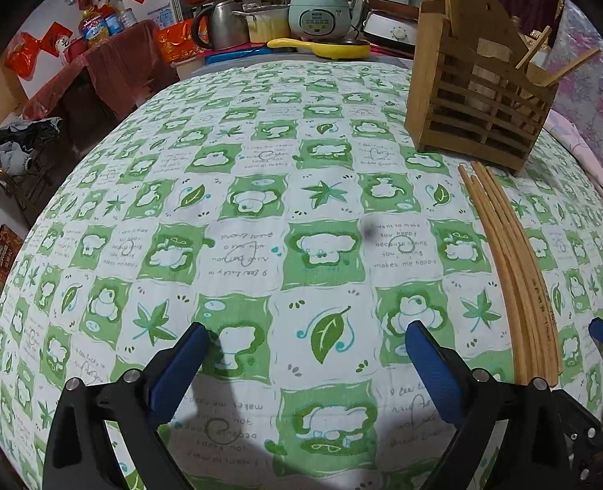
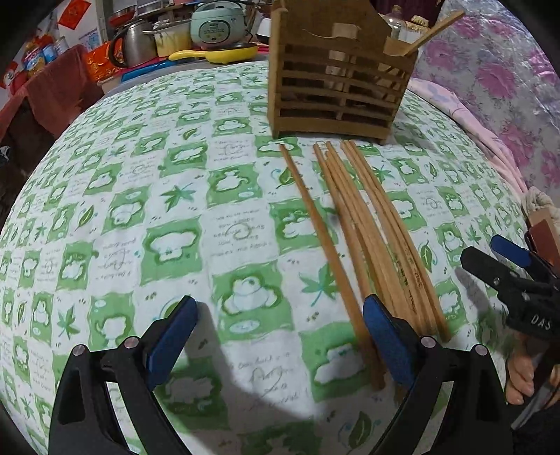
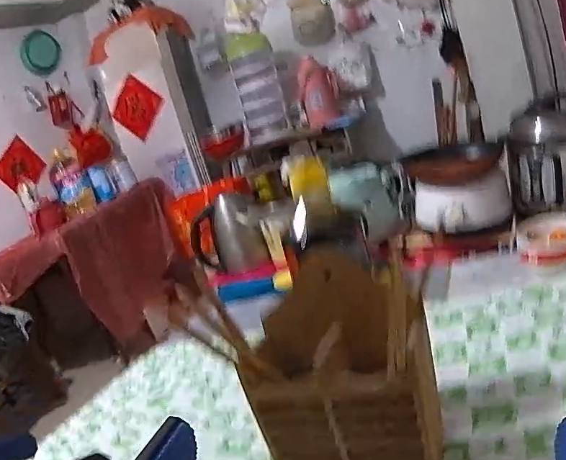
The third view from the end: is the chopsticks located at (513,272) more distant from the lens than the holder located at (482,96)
No.

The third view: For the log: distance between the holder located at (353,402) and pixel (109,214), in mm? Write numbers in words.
One thousand eight hundred eighty-four millimetres.

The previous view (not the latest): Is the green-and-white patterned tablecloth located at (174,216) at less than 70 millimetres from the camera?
No.

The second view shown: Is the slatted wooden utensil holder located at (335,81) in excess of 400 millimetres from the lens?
No.

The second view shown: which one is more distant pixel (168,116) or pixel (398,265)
Pixel (168,116).

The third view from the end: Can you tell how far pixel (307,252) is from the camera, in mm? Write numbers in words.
One hundred thirty-seven millimetres.

